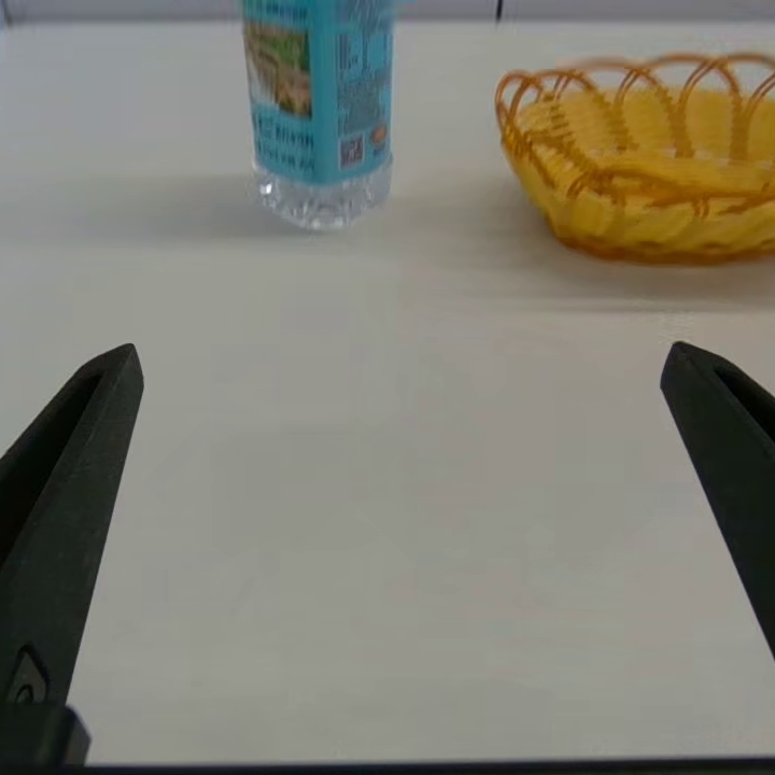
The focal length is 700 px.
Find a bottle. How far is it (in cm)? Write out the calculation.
Location: (319, 109)
Edges: (251, 115), (391, 115)
Size in pixels = 391 - 251 = 140 px
Physical size ≈ 6.1 cm
Distance = focal length · physical size / size in pixels = 700 · 6.1 / 140 = 30.5 cm
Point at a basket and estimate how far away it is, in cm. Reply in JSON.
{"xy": [708, 152], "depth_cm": 34.4}
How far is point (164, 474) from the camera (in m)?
0.224
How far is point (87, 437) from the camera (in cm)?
9.5
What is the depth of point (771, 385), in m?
0.251
